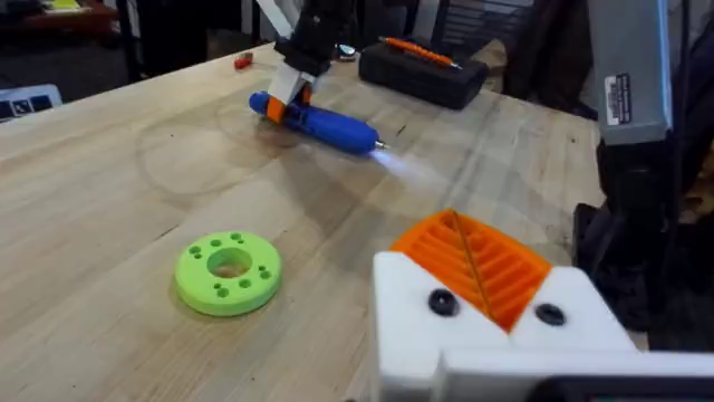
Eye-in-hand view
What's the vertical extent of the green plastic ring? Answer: 2.0 cm
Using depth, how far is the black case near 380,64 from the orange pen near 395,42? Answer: 7.4 cm
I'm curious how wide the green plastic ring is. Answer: 8.5 cm
